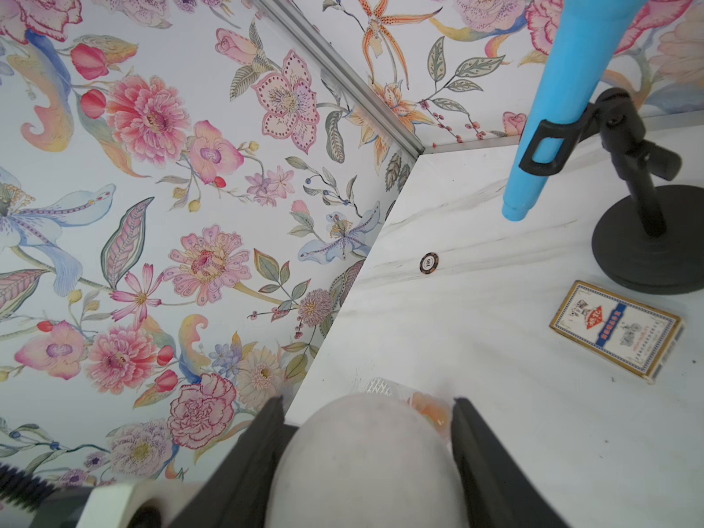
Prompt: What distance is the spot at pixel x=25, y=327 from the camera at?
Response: about 51.5 cm

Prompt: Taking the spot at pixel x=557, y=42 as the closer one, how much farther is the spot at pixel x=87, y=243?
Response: about 35.5 cm

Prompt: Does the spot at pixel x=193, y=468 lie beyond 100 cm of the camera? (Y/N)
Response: N

